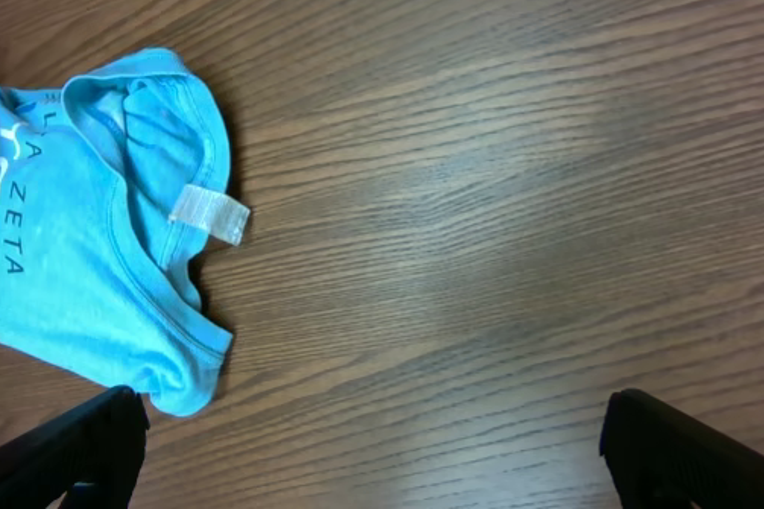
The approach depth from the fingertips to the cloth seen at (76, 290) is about 18.8 cm.
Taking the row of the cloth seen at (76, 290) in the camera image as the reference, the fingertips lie below it.
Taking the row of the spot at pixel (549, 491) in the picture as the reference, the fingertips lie above it.
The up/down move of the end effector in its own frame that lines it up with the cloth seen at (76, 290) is 8.7 cm down.
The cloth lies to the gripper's left.
